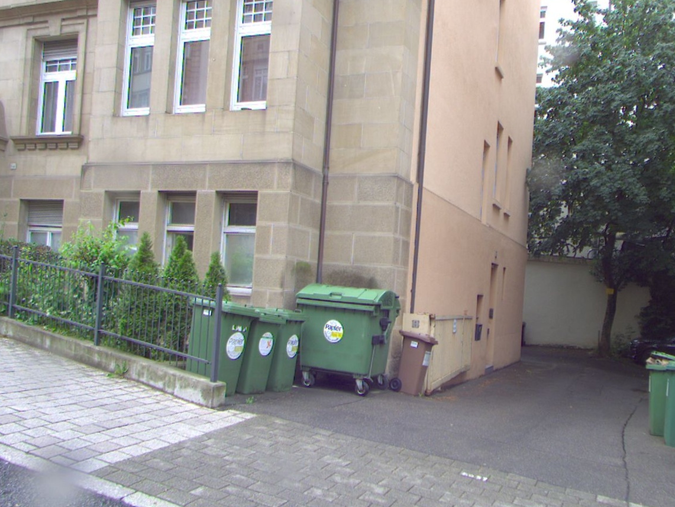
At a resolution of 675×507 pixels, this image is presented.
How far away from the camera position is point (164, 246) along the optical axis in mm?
9858

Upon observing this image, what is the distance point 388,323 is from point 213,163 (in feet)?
11.8

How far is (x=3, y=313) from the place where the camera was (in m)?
8.93

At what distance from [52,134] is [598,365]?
17.7 m

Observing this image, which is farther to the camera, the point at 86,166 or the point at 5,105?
the point at 5,105

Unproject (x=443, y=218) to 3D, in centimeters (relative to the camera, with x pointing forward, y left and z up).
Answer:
(1105, -205, 65)

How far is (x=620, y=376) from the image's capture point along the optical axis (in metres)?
17.8

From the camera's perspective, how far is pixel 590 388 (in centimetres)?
1349

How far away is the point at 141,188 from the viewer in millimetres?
9876

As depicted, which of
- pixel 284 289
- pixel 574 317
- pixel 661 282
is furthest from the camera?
pixel 574 317

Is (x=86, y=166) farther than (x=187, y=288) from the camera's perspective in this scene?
Yes

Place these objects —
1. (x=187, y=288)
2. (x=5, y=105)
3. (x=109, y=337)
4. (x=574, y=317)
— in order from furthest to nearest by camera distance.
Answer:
1. (x=574, y=317)
2. (x=5, y=105)
3. (x=109, y=337)
4. (x=187, y=288)

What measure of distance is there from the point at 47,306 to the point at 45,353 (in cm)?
76

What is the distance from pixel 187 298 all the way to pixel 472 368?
8.56 meters

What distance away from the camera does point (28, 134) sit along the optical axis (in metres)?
12.8

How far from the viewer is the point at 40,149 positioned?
1250 centimetres

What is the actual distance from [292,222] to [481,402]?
14.0 feet

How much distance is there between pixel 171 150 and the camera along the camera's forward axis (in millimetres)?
9706

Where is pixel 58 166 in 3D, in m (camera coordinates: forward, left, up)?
(12.27, 5.43, 1.62)

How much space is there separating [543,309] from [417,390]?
64.2ft

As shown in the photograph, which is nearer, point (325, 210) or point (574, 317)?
point (325, 210)

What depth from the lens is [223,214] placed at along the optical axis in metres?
9.36

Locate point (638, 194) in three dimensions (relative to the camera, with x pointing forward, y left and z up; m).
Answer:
(16.39, -8.83, 1.68)
